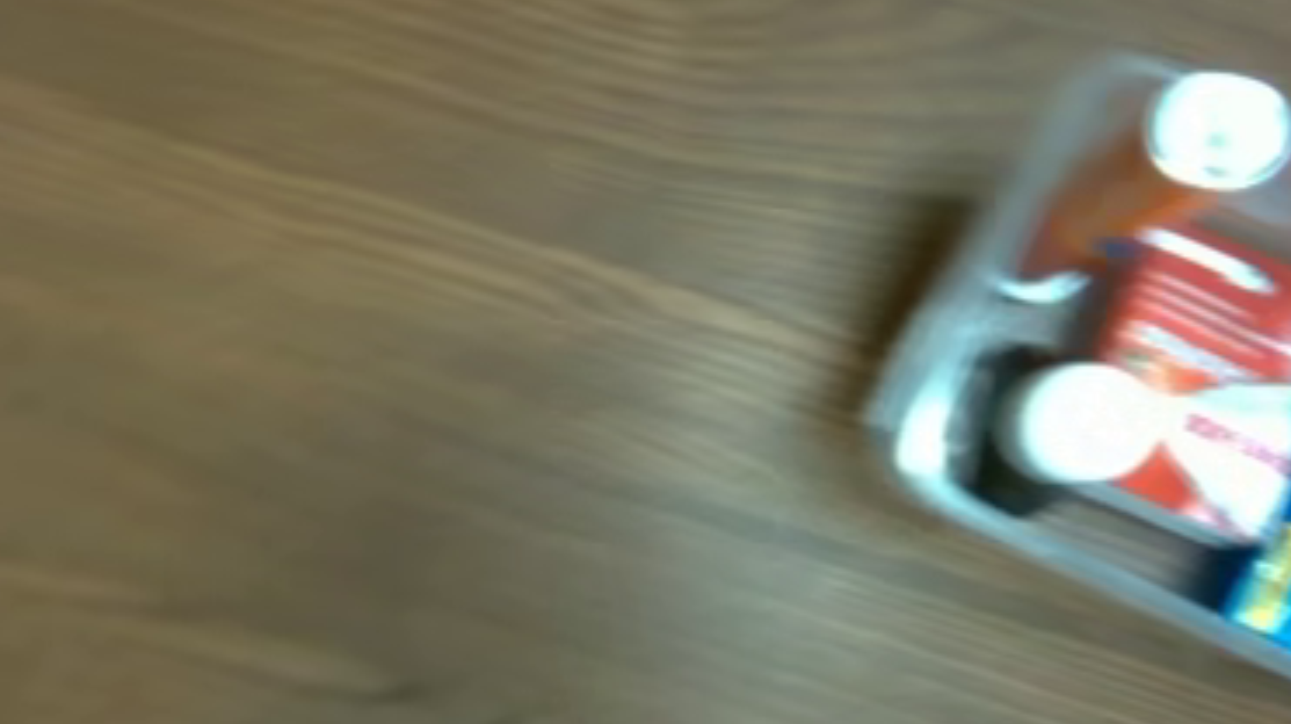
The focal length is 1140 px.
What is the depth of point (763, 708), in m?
0.398
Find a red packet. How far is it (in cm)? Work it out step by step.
Pixel: (1226, 325)
Edges: (1157, 511), (1252, 253)
Size in the image = √((1252 − 1157)² + (511 − 253)²) = 275 px
Actual size ≈ 8.8 cm
Depth = focal length × actual size ÷ size in the image = 1140 × 8.8 ÷ 275 = 36.5 cm
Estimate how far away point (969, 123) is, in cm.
39.3
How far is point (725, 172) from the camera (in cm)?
39.7
